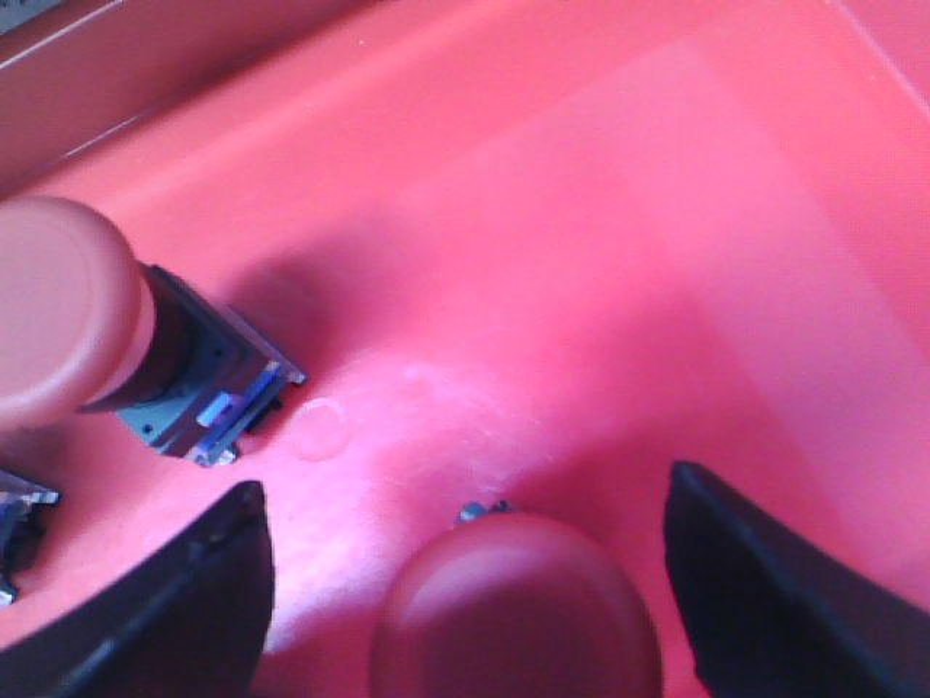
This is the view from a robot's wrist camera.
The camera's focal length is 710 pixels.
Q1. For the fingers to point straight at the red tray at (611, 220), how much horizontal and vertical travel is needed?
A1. 1.3 inches right and 1.3 inches up, then it's aligned.

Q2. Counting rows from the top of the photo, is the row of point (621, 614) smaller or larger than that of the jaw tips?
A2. The row number is larger for point (621, 614).

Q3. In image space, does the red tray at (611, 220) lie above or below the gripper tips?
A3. The red tray at (611, 220) appears above the gripper tips in the image.

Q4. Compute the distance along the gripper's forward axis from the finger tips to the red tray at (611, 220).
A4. That'd be 3.1 inches.

